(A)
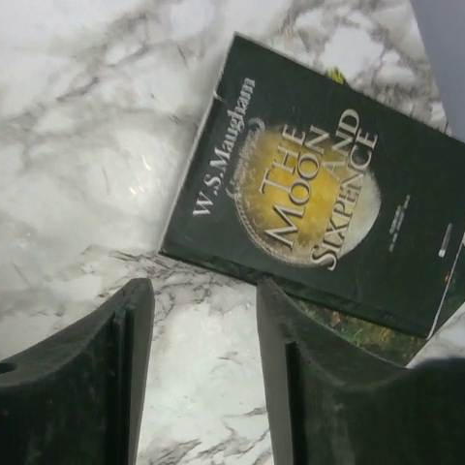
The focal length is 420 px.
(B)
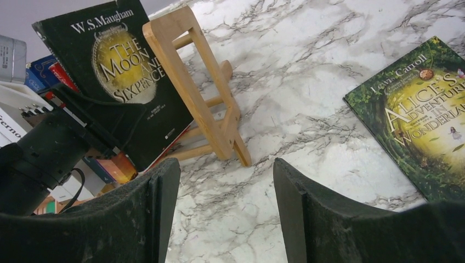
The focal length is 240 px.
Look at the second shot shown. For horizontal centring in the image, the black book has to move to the right.
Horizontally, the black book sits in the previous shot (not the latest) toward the right.
